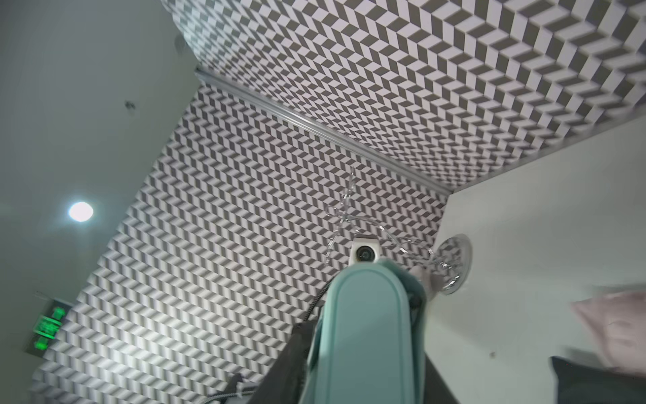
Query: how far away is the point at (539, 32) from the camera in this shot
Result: About 30.2cm
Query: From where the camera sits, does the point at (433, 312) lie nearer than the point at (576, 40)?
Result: No
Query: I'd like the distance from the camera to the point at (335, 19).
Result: About 40.9cm
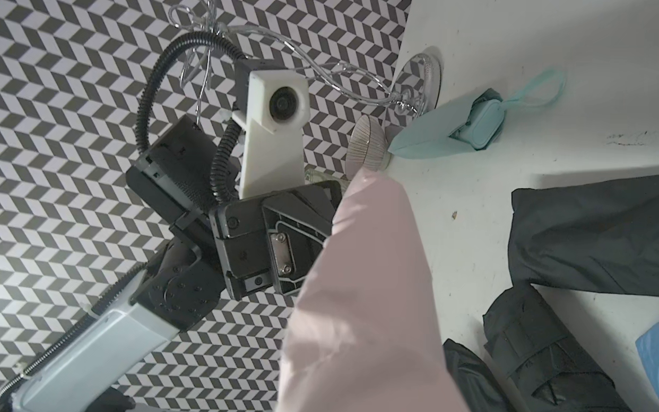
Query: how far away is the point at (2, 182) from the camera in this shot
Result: About 58.5cm
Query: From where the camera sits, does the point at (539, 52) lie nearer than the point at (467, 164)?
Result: Yes
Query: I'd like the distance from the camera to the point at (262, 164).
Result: About 25.3cm
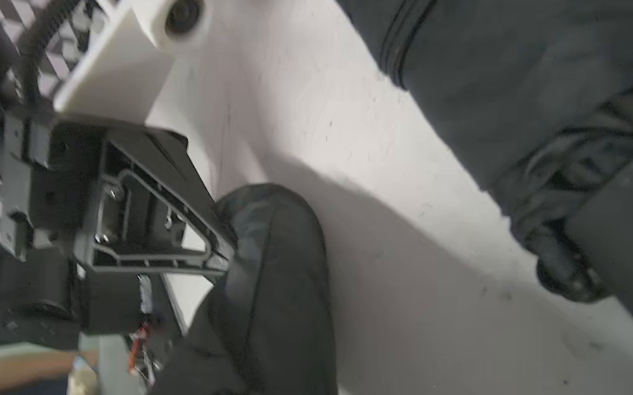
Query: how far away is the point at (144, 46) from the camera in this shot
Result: About 19.2cm
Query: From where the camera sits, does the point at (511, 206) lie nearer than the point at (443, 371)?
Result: Yes
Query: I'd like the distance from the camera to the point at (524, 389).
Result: About 10.9cm
